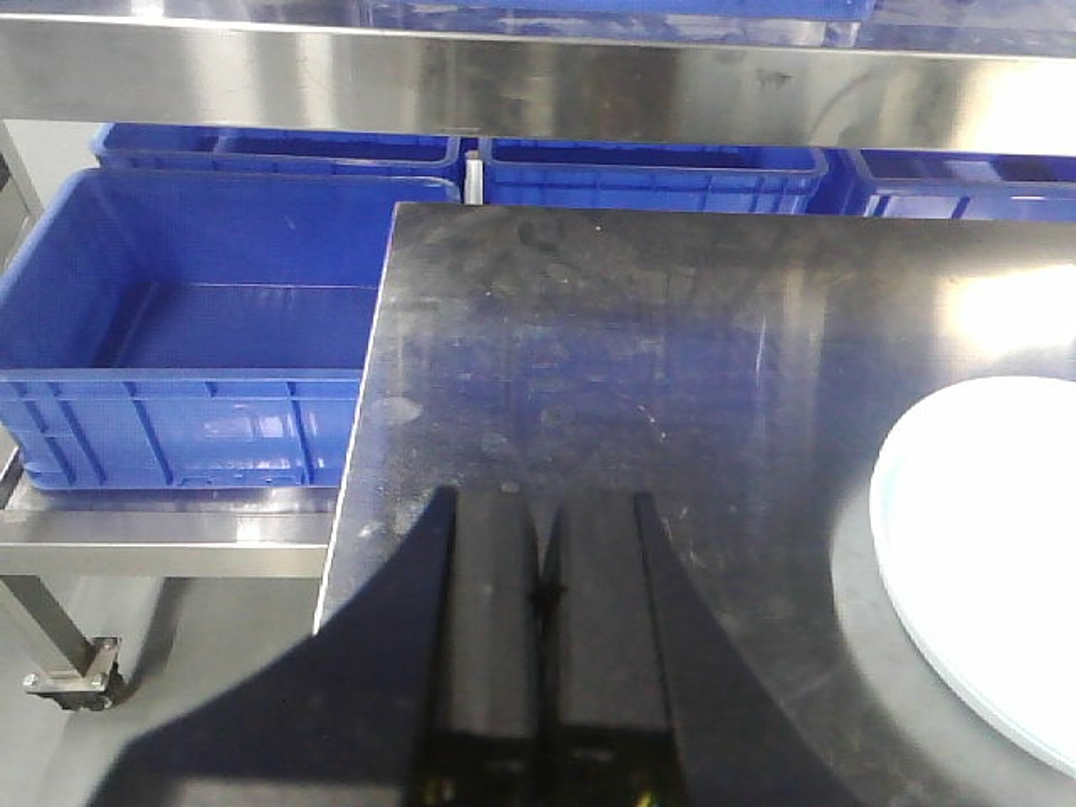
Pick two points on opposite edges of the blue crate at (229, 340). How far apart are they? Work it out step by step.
Physical size ≈ 34.3 cm
Edges: (229, 174), (229, 486)
Size in pixels = 486 − 174 = 312 px
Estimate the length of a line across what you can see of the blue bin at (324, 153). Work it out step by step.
Physical size ≈ 40.9 cm
Edges: (93, 144), (459, 159)
Size in pixels = √((459 − 93)² + (159 − 144)²) = 366 px
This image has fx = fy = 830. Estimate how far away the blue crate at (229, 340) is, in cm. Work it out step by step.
Distance = focal length × physical size ÷ size in pixels = 830 × 34.3 ÷ 312 = 91.2 cm
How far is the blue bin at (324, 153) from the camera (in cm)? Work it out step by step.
Distance = focal length × physical size ÷ size in pixels = 830 × 40.9 ÷ 366 = 92.8 cm
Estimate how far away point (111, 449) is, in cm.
77.2
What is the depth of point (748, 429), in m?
0.380
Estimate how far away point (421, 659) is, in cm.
7.8
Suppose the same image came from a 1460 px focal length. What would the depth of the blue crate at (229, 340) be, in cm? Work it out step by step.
Distance = focal length × physical size ÷ size in pixels = 1460 × 34.3 ÷ 312 = 160.5 cm
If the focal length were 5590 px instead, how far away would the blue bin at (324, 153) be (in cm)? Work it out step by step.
Distance = focal length × physical size ÷ size in pixels = 5590 × 40.9 ÷ 366 = 624.7 cm
